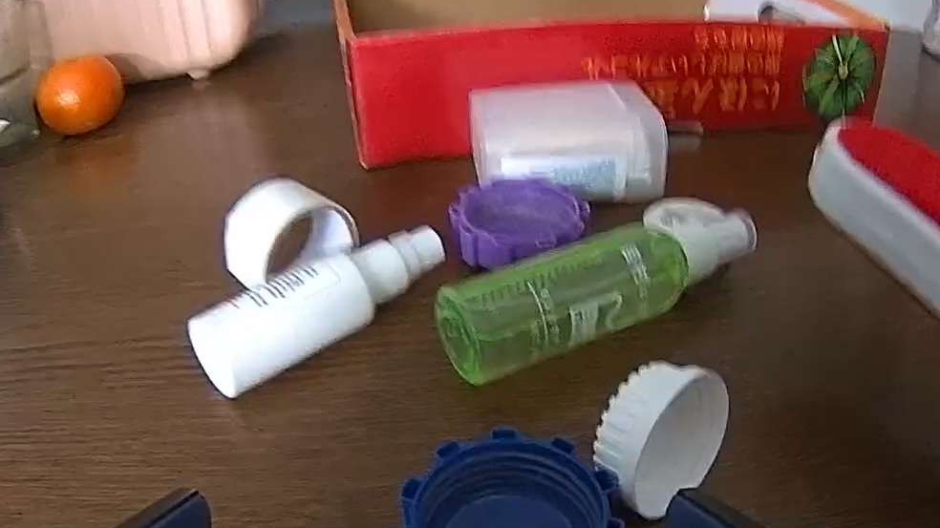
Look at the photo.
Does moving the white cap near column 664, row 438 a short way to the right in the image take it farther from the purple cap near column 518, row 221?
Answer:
yes
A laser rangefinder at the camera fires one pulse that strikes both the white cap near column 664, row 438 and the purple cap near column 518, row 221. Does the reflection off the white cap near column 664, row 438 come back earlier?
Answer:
yes
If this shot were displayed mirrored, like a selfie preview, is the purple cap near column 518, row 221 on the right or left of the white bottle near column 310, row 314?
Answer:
left
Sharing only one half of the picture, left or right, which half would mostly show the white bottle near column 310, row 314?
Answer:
left
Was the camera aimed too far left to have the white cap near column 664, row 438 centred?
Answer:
yes
